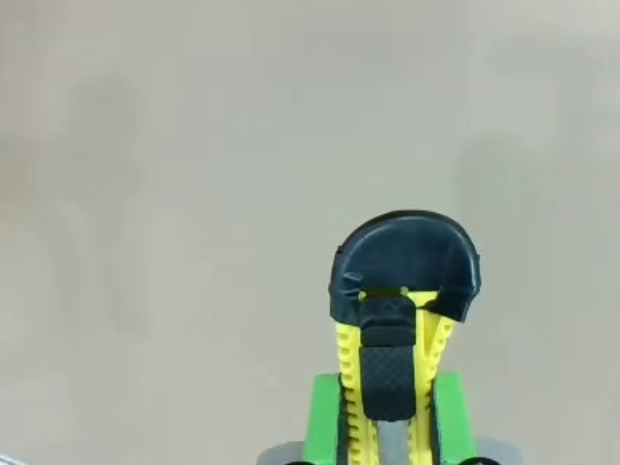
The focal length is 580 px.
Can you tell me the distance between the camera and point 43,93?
32.8cm

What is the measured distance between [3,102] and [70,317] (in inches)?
5.77

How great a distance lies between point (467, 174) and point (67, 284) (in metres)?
0.257

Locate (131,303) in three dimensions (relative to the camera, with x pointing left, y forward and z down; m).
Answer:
(0.113, 0.350, 0.044)

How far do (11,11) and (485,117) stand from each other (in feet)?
0.977

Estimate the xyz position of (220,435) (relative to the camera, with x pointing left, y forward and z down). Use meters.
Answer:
(0.061, 0.363, 0.133)

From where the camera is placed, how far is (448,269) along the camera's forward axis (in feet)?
0.417

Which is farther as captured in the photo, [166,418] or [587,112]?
[166,418]

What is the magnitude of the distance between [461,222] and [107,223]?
0.687 ft

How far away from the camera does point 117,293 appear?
0.350m

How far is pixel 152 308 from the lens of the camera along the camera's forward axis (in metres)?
0.349

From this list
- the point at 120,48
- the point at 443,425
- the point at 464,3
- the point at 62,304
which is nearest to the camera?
the point at 443,425

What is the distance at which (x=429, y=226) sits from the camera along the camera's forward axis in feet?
0.408

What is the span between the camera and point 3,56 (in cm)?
32.6

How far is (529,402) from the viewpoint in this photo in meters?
0.328

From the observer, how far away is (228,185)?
1.062 ft

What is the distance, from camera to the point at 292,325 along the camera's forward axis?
0.338 metres

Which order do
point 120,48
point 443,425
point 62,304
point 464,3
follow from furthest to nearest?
1. point 62,304
2. point 120,48
3. point 464,3
4. point 443,425

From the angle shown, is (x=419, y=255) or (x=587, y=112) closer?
(x=419, y=255)

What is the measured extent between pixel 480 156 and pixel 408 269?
0.627 feet

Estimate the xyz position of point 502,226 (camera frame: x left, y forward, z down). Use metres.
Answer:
(-0.106, 0.306, -0.003)

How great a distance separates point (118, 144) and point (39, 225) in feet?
0.265
